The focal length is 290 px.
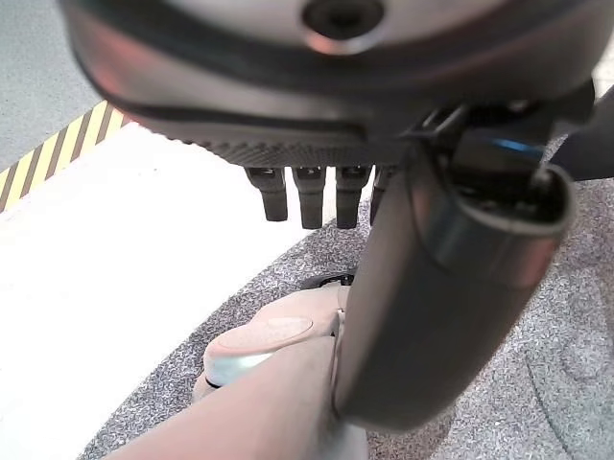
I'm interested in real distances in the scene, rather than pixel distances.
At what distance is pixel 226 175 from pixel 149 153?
0.513 ft

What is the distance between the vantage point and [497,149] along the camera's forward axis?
0.163ft

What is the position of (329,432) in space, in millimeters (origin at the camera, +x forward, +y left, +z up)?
(87, -2, -57)

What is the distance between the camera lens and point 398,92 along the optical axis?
0.160 feet

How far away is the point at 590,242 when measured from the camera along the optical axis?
48.8 cm

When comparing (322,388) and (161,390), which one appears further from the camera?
(161,390)

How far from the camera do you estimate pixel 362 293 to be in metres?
0.07

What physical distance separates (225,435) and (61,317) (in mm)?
602

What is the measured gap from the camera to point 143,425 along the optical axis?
0.46 meters

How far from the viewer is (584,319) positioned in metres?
0.47

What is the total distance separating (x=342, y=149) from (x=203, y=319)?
0.49 m

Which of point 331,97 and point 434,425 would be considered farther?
point 434,425

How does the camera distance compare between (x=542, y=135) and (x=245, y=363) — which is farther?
(x=245, y=363)

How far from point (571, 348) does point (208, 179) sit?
673 millimetres

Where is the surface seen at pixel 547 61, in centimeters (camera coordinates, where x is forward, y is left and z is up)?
(4.3, -3.3, 2.7)

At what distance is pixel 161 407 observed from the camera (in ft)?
1.52

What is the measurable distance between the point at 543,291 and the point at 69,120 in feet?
3.08

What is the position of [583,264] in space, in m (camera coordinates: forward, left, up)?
(0.483, -0.437, -0.038)

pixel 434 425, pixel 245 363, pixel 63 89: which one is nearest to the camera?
pixel 245 363

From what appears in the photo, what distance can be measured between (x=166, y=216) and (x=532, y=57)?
1.870 feet

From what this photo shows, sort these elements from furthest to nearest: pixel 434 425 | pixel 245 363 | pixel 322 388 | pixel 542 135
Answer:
1. pixel 434 425
2. pixel 245 363
3. pixel 322 388
4. pixel 542 135

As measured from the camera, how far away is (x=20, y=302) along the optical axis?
50.2 centimetres

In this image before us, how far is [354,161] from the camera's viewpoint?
0.08 meters
